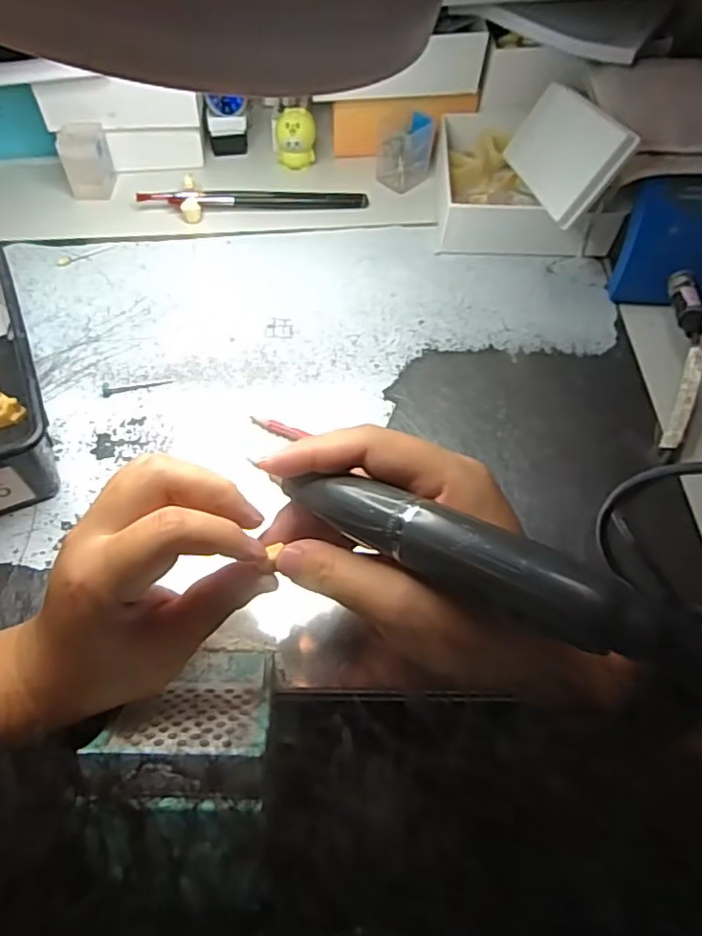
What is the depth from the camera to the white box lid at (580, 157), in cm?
42.8
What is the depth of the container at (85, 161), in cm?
52.8
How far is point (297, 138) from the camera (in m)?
0.517
